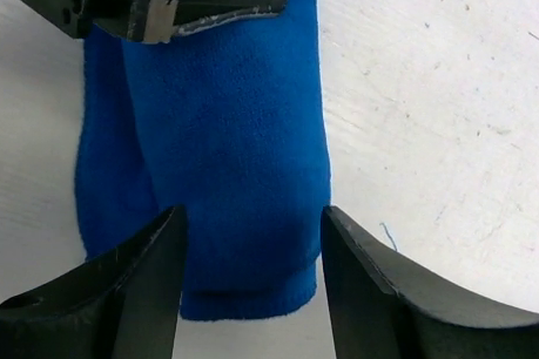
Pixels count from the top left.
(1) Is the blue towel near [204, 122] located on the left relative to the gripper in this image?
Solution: Yep.
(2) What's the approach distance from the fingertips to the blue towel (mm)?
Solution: 29 mm.
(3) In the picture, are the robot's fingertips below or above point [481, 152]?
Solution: Below.
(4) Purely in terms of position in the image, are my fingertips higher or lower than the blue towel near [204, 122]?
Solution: Lower.
